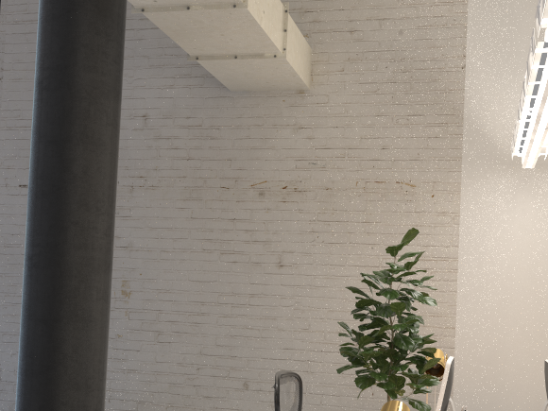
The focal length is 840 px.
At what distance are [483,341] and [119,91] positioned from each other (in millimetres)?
2871

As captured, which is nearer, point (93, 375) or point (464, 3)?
point (93, 375)

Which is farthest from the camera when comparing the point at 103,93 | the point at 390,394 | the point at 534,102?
the point at 103,93

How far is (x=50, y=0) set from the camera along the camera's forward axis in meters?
5.05

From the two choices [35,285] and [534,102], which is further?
[35,285]

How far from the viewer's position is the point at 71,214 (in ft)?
16.0

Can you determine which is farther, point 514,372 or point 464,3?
point 464,3

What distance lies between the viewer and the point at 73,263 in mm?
4846

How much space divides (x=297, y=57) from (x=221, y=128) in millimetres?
892

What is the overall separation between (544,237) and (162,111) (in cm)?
288

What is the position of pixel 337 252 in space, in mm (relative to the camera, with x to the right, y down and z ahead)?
(448, 333, 5884)

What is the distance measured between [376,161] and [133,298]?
205 centimetres

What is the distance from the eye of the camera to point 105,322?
4.99 m

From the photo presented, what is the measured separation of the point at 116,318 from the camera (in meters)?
6.22

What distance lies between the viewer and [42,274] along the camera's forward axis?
4.84 metres

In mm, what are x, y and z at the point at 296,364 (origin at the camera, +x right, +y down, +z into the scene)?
(157, 1121, 5857)

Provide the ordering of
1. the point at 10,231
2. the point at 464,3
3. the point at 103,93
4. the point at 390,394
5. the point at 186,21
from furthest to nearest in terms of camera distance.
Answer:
the point at 10,231, the point at 464,3, the point at 103,93, the point at 186,21, the point at 390,394

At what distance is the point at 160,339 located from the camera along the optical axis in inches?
241

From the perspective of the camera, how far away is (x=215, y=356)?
6003mm

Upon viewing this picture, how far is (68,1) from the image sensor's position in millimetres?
5009

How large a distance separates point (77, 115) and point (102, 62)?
0.36 metres

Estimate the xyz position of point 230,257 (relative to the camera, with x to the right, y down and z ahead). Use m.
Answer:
(-0.32, 0.38, 6.07)

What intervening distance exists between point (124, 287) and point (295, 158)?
1602 millimetres
